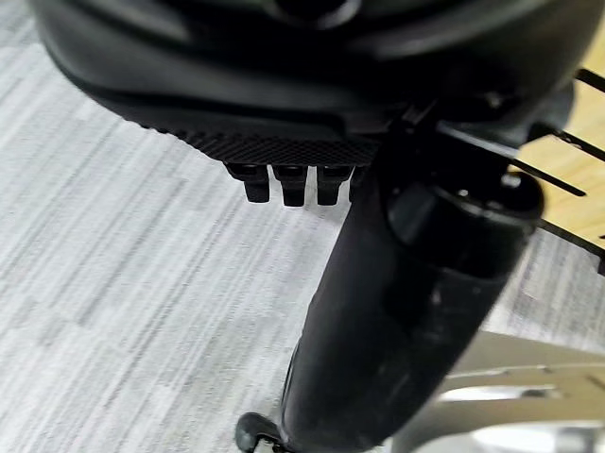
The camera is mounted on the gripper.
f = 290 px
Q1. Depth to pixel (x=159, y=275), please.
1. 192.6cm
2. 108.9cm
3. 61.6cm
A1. 3

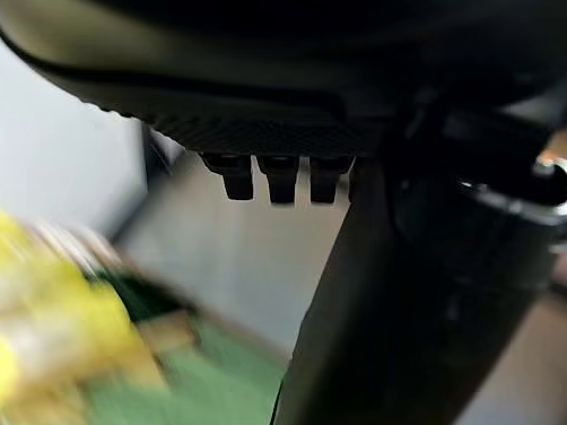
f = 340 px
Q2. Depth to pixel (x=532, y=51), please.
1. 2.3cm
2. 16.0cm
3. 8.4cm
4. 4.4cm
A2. 4

